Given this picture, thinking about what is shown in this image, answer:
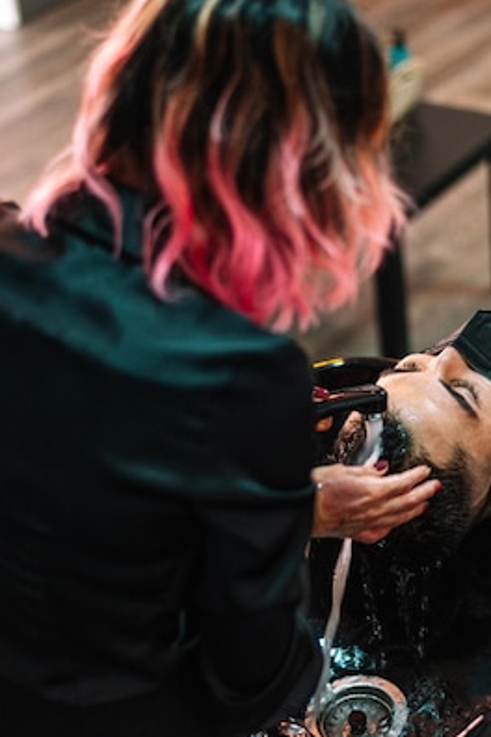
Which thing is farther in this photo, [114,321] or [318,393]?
[318,393]

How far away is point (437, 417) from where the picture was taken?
1.29 meters

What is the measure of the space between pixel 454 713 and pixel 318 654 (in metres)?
0.27

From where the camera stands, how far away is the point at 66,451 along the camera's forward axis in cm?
96

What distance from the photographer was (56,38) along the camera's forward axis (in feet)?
15.3

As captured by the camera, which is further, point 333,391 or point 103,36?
point 333,391

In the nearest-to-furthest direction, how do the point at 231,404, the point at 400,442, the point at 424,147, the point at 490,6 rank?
the point at 231,404 < the point at 400,442 < the point at 424,147 < the point at 490,6

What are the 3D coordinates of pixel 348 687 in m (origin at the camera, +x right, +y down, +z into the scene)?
(0.10, 0.29, 1.35)

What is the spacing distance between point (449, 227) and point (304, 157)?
8.36ft

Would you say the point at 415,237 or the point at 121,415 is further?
the point at 415,237

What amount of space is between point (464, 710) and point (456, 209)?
2.31m

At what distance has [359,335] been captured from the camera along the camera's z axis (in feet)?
10.2

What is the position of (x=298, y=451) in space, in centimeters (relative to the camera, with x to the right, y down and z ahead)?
(3, 5, 96)

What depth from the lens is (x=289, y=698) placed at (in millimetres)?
1087

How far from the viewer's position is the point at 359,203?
3.19ft

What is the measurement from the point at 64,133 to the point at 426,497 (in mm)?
3052

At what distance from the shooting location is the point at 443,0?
15.0 feet

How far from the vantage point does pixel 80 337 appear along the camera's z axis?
37.1 inches

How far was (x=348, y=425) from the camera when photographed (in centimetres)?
132

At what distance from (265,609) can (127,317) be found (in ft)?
0.72

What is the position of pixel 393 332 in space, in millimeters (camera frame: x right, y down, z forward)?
(291, -71, 2890)

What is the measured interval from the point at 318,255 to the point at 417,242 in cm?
245

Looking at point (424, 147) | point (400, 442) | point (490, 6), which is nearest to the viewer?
point (400, 442)
